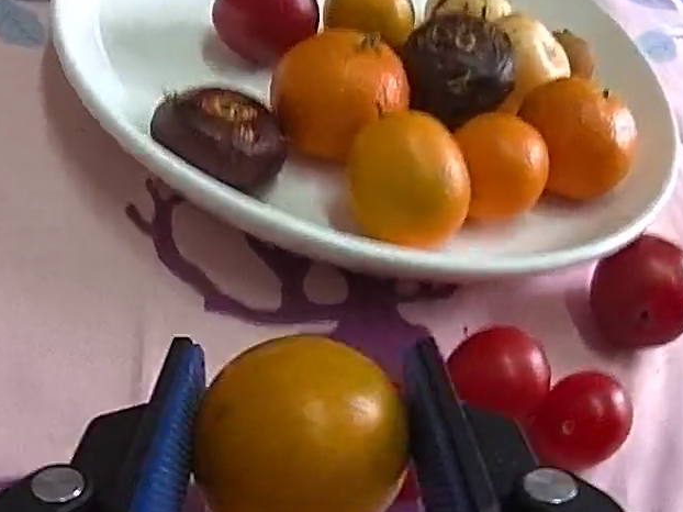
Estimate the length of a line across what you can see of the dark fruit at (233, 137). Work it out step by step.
True span ≈ 4.1 cm
Opposite edges: (161, 100), (283, 163)
Apparent span = √((283 − 161)² + (163 − 100)²) = 137 px
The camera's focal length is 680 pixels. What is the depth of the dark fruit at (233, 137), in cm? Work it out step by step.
Depth = focal length × true span ÷ apparent span = 680 × 4.1 ÷ 137 = 20.4 cm
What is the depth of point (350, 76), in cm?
20.7
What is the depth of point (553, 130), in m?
0.220
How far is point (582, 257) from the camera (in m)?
0.183
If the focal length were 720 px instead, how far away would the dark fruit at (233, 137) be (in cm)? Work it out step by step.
Depth = focal length × true span ÷ apparent span = 720 × 4.1 ÷ 137 = 21.5 cm
